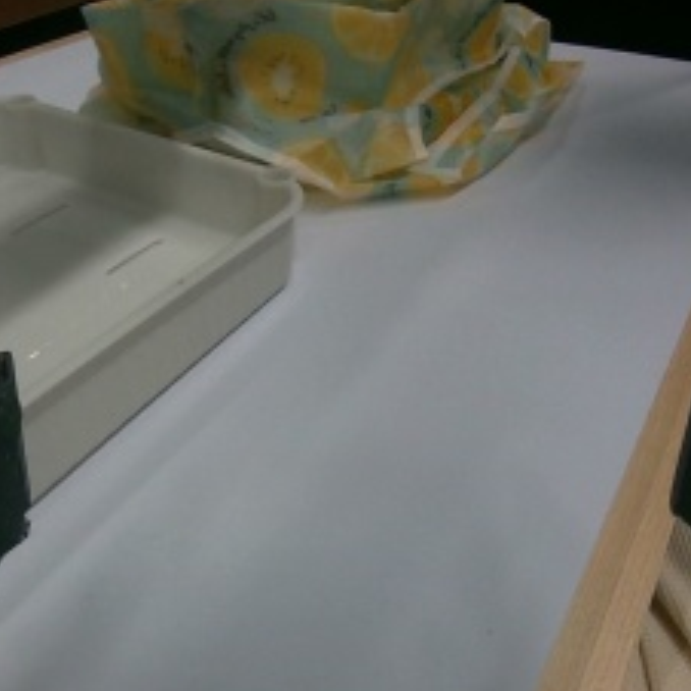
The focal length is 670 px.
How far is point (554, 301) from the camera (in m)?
0.27
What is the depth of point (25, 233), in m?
0.31
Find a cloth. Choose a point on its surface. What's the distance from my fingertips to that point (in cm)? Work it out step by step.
Where the fingertips would meet: pixel (344, 402), depth ≈ 11.4 cm
Cloth: pixel (328, 84), depth ≈ 32.9 cm
Forward = object depth - fingertip depth = 32.9 - 11.4 = 21.5 cm
Right of the fingertips ≈ 1.1 cm
Down from the fingertips ≈ -14.4 cm
Straight-line distance = sqrt(forward^2 + right^2 + down^2) = sqrt(21.5^2 + 1.1^2 + (-14.4)^2) = 25.9 cm
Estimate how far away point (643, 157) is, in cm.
37.4
